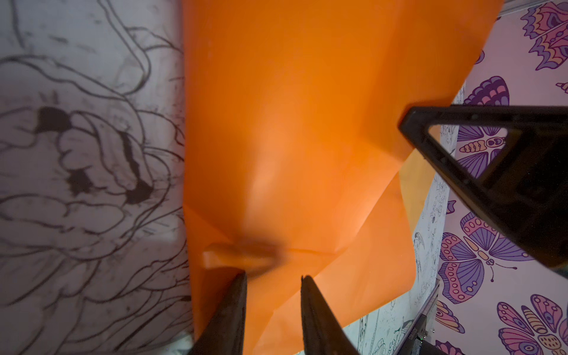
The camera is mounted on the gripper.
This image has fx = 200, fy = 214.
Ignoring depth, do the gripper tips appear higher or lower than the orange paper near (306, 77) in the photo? lower
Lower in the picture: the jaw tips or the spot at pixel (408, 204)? the jaw tips
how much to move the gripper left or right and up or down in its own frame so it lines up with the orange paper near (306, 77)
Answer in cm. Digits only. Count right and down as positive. (1.4, -8.4)
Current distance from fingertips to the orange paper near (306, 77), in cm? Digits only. 8.9
